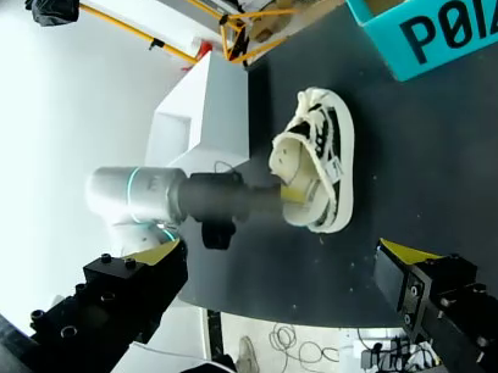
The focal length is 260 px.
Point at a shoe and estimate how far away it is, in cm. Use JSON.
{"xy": [311, 157], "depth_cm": 38.6}
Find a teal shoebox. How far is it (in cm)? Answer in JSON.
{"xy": [449, 33], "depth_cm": 28.6}
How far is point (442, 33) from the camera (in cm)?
28.9
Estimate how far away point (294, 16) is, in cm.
185.9
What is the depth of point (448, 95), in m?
0.335
